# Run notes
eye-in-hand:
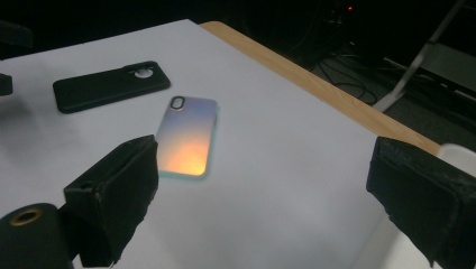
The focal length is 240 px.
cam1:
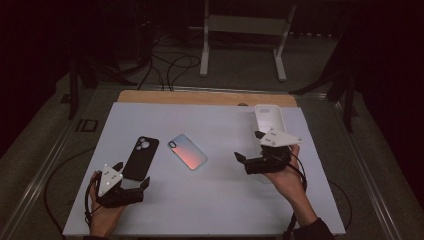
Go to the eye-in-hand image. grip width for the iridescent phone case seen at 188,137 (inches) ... 3
